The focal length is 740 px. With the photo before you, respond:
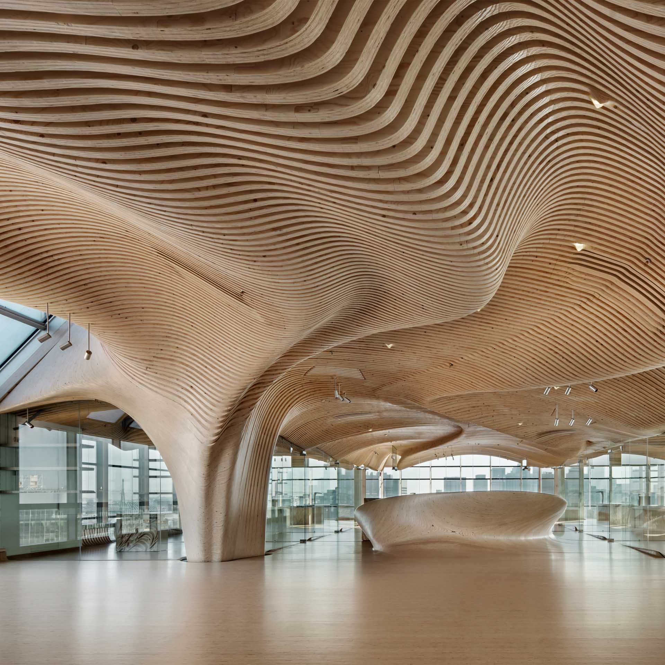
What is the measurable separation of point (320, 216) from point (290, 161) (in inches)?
44.3

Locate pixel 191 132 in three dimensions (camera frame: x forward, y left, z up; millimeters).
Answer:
(5496, 1047, 1480)

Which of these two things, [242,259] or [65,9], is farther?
[242,259]

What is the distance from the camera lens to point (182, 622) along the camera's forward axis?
7121mm

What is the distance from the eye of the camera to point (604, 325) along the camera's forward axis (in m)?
11.8

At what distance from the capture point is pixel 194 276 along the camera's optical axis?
30.5 feet

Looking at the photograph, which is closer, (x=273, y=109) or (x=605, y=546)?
(x=273, y=109)

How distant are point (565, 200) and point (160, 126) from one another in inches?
178

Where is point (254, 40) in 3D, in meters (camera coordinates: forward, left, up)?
(4.48, 0.47, 1.76)

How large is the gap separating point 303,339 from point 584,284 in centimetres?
420

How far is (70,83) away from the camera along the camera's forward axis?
16.1 feet

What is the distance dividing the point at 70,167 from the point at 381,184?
2.45 metres

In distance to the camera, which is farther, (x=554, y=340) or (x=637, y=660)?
(x=554, y=340)

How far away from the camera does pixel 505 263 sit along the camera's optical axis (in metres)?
7.63

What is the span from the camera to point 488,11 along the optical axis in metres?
4.59

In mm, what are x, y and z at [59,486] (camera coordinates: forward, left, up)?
(16844, 6191, -3482)

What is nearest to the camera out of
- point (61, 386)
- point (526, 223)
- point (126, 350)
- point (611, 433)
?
point (526, 223)

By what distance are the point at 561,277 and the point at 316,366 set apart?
6710 millimetres

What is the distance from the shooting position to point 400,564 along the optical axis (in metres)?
13.6

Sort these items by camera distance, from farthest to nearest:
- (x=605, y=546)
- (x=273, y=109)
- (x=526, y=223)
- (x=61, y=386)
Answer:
(x=605, y=546)
(x=61, y=386)
(x=526, y=223)
(x=273, y=109)

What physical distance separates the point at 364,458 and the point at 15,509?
81.7 feet

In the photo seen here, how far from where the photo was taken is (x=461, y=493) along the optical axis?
802 inches

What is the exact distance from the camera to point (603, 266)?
394 inches
